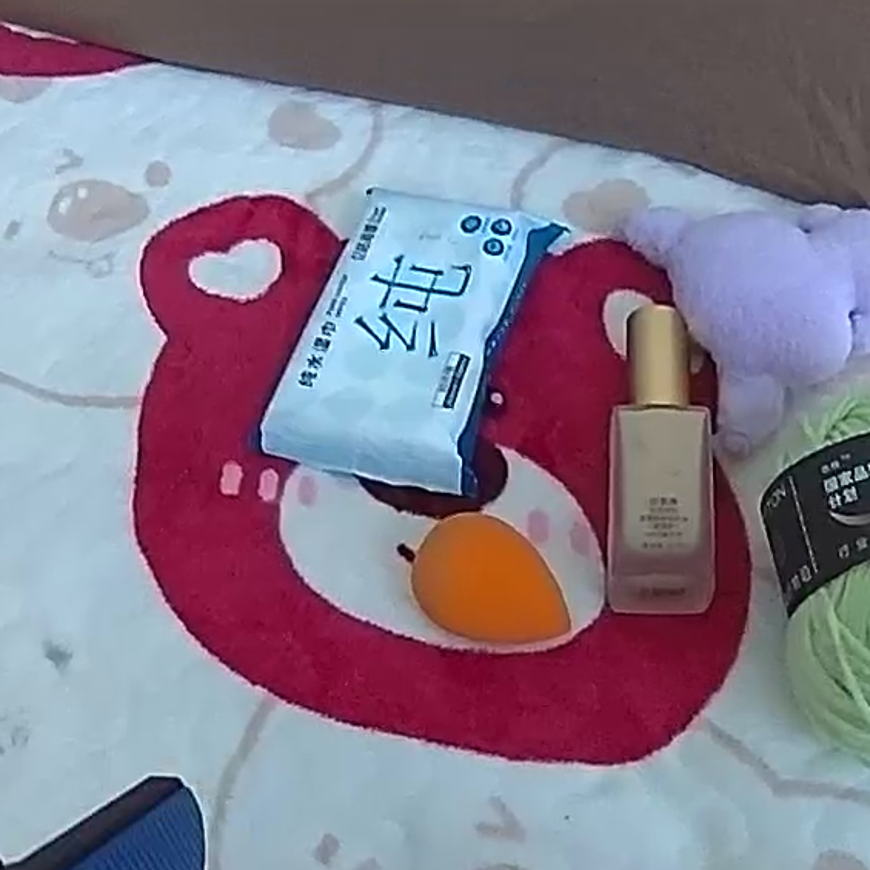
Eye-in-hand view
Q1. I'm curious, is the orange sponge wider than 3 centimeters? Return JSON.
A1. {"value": true}

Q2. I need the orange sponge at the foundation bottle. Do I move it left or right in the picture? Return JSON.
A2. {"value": "right"}

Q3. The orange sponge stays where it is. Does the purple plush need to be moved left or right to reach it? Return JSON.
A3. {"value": "left"}

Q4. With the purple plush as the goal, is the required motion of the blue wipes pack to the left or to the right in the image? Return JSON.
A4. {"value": "right"}

